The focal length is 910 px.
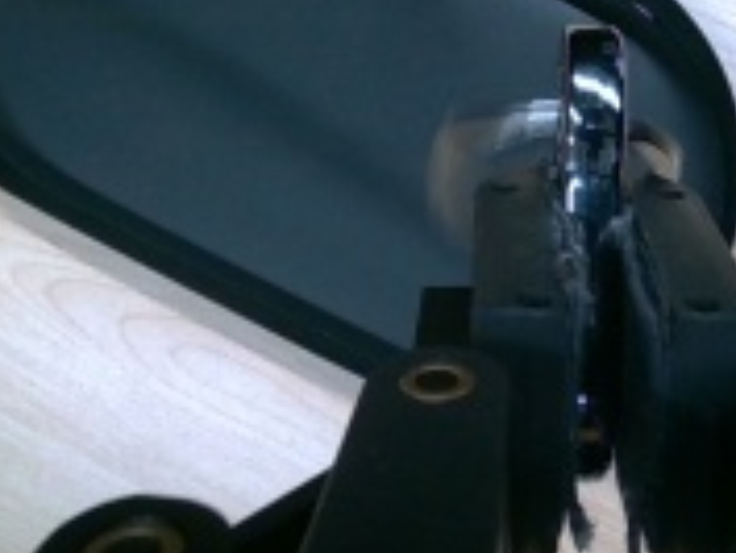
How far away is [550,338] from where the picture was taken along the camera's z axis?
7.8cm

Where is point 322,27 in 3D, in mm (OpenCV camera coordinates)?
(-15, -88, 319)

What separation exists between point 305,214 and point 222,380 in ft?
0.209

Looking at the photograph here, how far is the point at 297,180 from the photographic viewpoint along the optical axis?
1.051 ft

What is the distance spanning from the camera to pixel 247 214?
324 mm

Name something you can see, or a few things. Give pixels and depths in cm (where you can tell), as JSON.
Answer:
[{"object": "tray", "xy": [251, 47], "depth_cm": 32.5}, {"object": "thin shiny silver ring", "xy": [588, 110]}]

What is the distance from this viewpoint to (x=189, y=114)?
33.0 cm

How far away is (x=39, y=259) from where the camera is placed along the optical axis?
1.115ft

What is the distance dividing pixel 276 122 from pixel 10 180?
0.294 ft

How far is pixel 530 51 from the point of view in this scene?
11.91 inches

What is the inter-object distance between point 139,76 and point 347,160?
8.2 centimetres

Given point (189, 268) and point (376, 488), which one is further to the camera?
point (189, 268)

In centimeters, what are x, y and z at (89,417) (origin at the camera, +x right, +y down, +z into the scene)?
(-9.4, 4.8, 33.4)

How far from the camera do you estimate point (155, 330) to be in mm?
330

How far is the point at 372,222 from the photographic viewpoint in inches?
12.36

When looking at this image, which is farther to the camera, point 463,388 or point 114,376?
point 114,376

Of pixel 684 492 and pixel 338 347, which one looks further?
pixel 338 347

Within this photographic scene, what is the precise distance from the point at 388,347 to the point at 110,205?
0.364 ft
